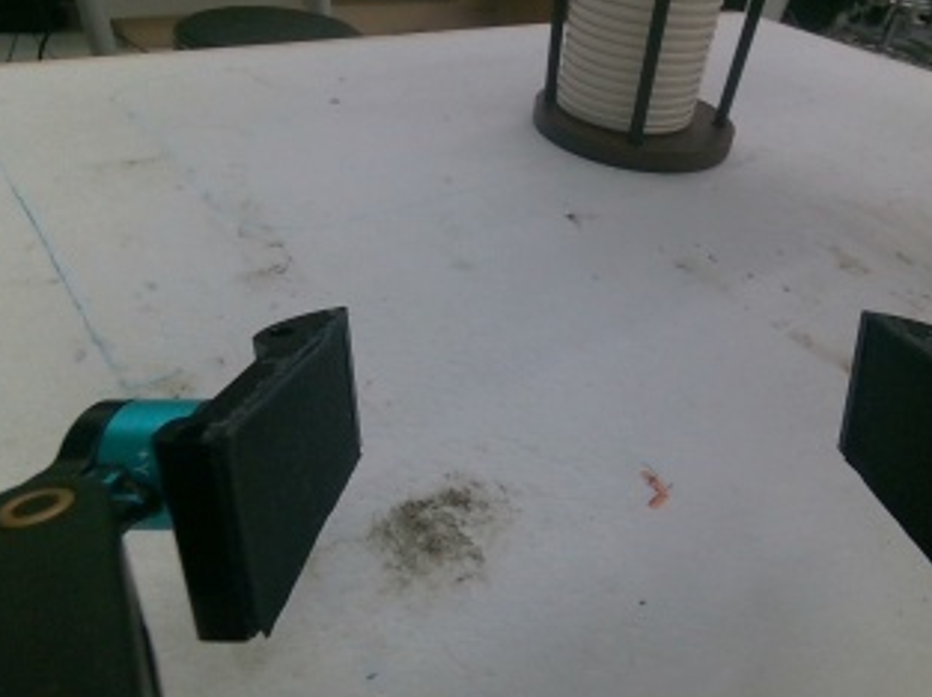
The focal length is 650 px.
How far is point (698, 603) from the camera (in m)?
0.14
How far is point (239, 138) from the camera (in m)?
0.29
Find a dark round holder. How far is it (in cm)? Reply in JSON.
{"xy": [680, 153], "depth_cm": 31.2}
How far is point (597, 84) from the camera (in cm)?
30.9
